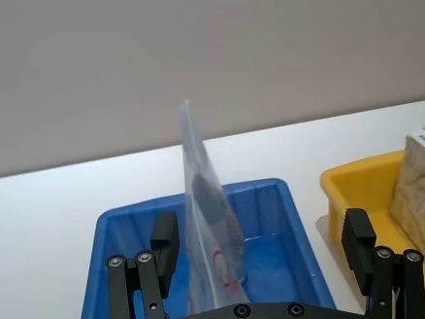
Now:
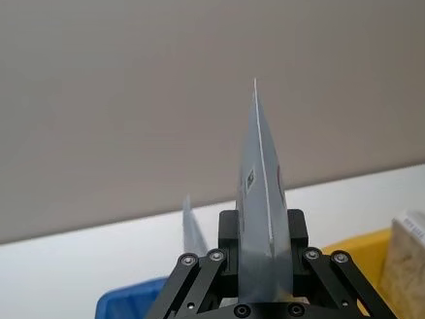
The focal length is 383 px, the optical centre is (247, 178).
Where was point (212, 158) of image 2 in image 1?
[218, 82]
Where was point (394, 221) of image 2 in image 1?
[408, 138]
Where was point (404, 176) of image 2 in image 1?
[420, 108]
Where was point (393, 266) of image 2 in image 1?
[405, 188]
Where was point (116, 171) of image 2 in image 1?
[117, 94]
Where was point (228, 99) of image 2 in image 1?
[234, 15]
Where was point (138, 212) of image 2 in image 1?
[141, 140]
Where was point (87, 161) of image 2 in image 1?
[86, 83]
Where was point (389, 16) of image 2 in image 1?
out of view
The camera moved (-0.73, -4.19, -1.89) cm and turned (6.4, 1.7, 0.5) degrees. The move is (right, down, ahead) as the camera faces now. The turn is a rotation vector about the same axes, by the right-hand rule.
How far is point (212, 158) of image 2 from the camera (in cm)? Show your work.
In image 1: (218, 82)
Lens distortion: small
With the camera's turn undone = (218, 82) rotated by (-6.4, -1.7, -0.5) degrees = (207, 127)
Shift in y = 127 - 158 = -31 px
Pixels from centre = 127 - 178 = -51 px
Depth = (focal length * move down - pixels from centre * move ahead) / shift = (383 * (-4.19) - (-51) * (-1.89)) / (-31) = (-1604.77 - 96.39) / (-31) = -1701.16 / (-31) = 54.9 cm
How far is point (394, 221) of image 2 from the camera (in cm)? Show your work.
In image 1: (408, 138)
Lens distortion: small
With the camera's turn undone = (408, 138) rotated by (-6.4, -1.7, -0.5) degrees = (394, 180)
Shift in y = 180 - 221 = -41 px
Pixels from centre = 180 - 178 = 2 px
Depth = (focal length * move down - pixels from centre * move ahead) / shift = (383 * (-4.19) - 2 * (-1.89)) / (-41) = (-1604.77 - (-3.78)) / (-41) = -1600.99 / (-41) = 39.0 cm
